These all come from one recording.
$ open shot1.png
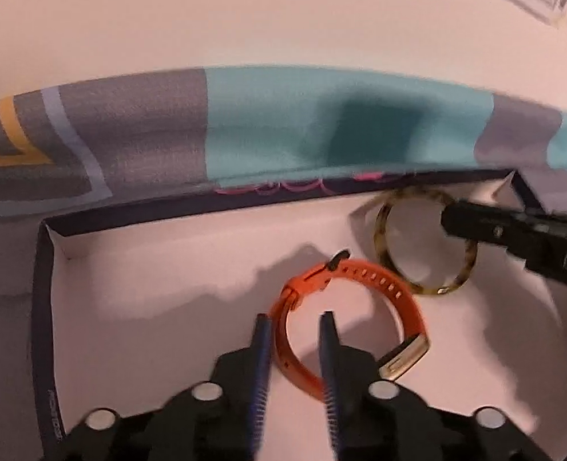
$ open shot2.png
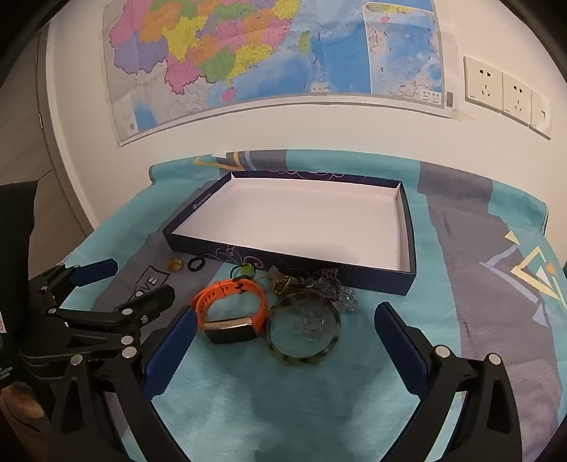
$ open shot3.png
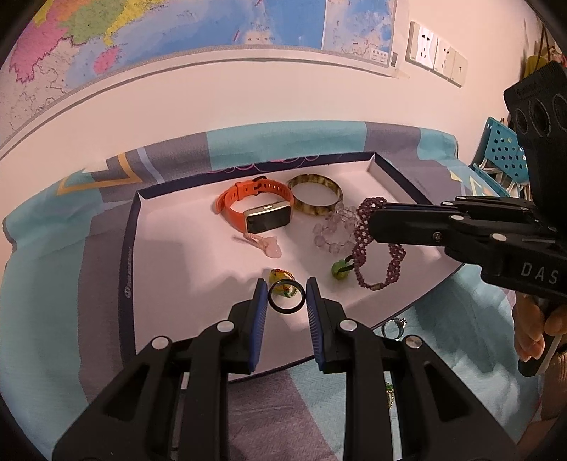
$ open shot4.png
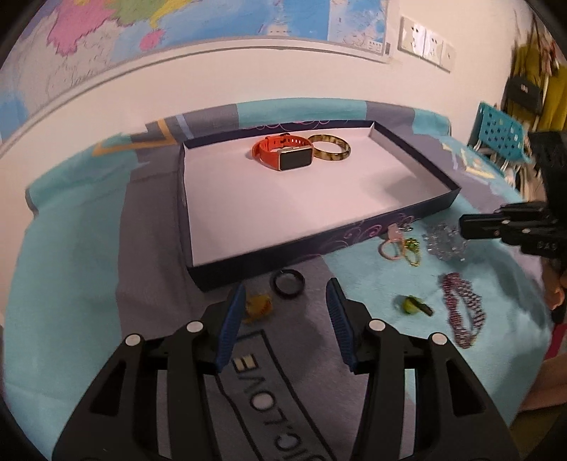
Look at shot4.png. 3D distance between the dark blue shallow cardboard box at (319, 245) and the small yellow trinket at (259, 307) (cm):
6.0
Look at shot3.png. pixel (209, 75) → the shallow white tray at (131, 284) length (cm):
23.8
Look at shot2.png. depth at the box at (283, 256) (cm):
20.2
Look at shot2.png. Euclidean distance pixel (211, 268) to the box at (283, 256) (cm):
9.4
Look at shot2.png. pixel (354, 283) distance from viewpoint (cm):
19.3
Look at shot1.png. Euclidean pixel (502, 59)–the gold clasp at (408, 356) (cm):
28.0
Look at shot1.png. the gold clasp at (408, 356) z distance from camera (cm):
13.0
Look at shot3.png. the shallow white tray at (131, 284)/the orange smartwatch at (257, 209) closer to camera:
shallow white tray
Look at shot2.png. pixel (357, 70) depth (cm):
26.4
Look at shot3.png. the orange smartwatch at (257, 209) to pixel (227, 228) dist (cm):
3.7
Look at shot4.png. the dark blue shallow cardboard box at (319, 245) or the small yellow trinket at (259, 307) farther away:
dark blue shallow cardboard box
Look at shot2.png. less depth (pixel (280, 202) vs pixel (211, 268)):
pixel (211, 268)
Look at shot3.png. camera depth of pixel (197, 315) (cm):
14.0
